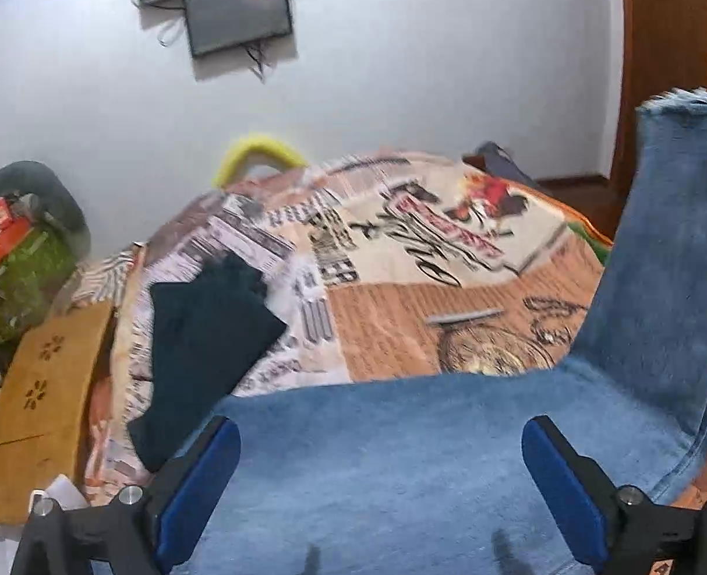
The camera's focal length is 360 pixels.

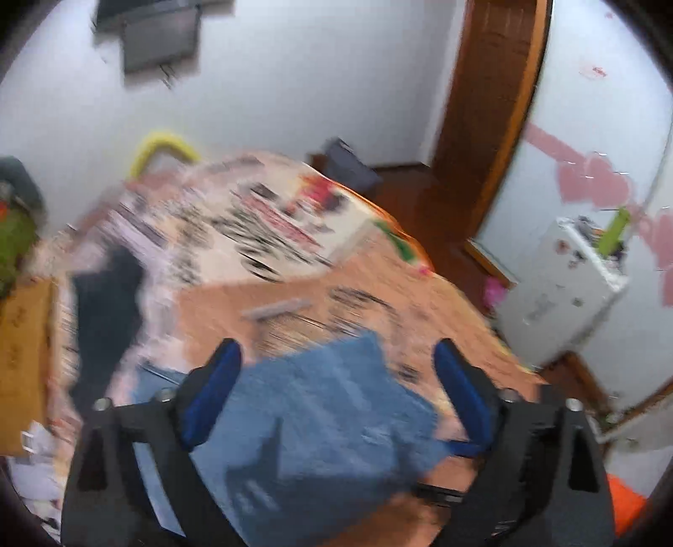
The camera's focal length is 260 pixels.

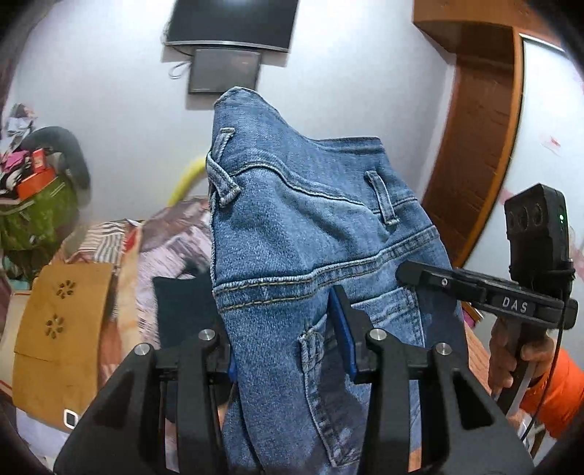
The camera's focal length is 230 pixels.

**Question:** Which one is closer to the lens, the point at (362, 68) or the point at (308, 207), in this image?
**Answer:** Of the point at (362, 68) and the point at (308, 207), nearest the camera position is the point at (308, 207).

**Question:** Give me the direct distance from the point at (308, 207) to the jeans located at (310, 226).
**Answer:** Straight-line distance, the point at (308, 207) to the jeans located at (310, 226): 1.1 cm.

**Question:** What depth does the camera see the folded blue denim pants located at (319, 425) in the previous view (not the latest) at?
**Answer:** The folded blue denim pants located at (319, 425) in the previous view (not the latest) lies at roughly 23.5 cm from the camera.

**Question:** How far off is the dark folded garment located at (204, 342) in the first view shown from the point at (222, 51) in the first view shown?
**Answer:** From the point at (222, 51) in the first view shown to the dark folded garment located at (204, 342) in the first view shown it is 129.8 cm.

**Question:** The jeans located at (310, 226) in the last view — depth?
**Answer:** The camera sees the jeans located at (310, 226) in the last view at a depth of 12.3 cm.

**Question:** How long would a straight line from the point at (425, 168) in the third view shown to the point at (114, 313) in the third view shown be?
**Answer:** Measured in 3D, the distance from the point at (425, 168) in the third view shown to the point at (114, 313) in the third view shown is 270.5 cm.

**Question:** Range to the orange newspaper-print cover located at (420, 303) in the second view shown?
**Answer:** The distance between the lens and the orange newspaper-print cover located at (420, 303) in the second view shown is 39.5 cm.

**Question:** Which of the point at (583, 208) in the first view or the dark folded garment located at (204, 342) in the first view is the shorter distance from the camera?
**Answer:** Of the point at (583, 208) in the first view and the dark folded garment located at (204, 342) in the first view, the lower depth value goes to the dark folded garment located at (204, 342) in the first view.

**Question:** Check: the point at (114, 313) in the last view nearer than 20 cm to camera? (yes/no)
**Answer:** no

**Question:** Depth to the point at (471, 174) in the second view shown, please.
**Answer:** The point at (471, 174) in the second view shown appears at a camera distance of 178.5 cm.

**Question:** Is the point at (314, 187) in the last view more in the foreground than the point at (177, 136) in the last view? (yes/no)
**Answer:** yes

